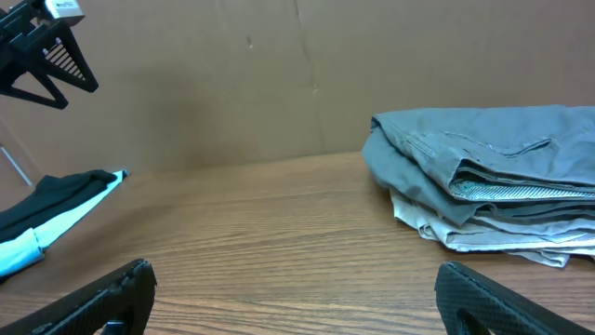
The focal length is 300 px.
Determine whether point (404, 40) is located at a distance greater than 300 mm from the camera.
Yep
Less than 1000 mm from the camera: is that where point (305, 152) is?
Yep
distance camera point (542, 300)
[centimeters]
~26.5 cm
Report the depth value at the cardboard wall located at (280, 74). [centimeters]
~59.1 cm
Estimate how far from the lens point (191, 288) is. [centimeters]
~36.9 cm
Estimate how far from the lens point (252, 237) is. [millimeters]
~436 mm
